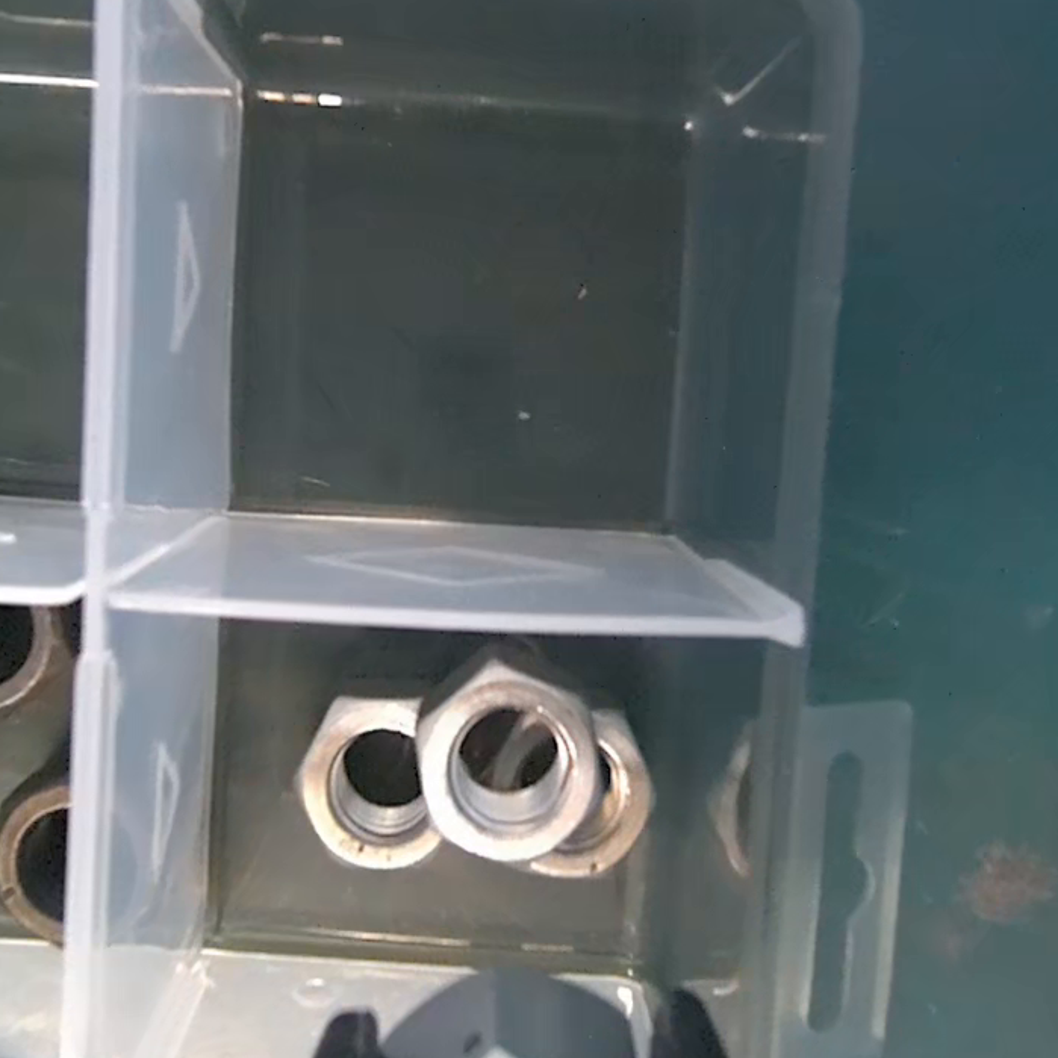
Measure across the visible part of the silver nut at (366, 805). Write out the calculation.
True size ≈ 2.4 cm
Opposite edges: (347, 695), (377, 869)
Size in pixels = √((377 − 347)² + (869 − 695)²) = 177 px
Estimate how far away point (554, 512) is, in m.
0.157
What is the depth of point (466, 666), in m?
0.147
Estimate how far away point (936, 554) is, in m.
0.159
